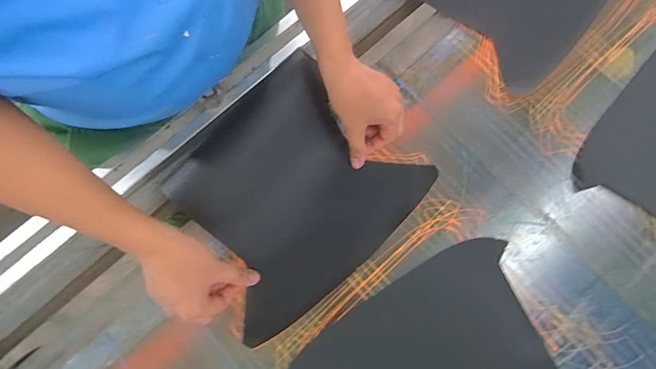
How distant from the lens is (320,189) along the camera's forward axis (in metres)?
0.512

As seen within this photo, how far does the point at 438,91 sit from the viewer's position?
0.540 metres

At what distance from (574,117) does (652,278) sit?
21.4 centimetres

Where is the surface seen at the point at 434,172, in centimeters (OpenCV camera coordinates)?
(13.7, -1.5, 51.0)

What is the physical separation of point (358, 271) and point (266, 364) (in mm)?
153

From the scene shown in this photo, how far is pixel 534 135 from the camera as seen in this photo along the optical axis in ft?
1.693

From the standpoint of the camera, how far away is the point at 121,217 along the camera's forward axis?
1.257 ft

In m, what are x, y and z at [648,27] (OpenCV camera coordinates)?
(0.437, -0.214, 0.540)

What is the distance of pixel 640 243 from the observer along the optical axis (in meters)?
0.478

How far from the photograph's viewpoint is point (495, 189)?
1.658 ft

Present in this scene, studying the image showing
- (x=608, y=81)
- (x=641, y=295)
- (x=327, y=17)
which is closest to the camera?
(x=327, y=17)

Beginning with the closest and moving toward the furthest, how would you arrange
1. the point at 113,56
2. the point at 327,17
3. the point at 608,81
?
the point at 113,56 → the point at 327,17 → the point at 608,81

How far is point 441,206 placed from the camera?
503mm

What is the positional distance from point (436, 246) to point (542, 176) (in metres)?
0.166

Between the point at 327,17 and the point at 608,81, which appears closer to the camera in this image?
the point at 327,17

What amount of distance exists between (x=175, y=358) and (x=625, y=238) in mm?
562

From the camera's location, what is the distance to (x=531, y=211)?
494 mm

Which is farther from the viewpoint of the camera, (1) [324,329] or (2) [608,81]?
(2) [608,81]

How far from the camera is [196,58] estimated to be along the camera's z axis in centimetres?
34.9

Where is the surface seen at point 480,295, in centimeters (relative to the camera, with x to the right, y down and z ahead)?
(18.4, 13.4, 47.7)

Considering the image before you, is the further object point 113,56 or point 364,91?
point 364,91

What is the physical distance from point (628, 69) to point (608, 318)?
33.5cm

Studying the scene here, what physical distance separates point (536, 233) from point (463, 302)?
124 mm
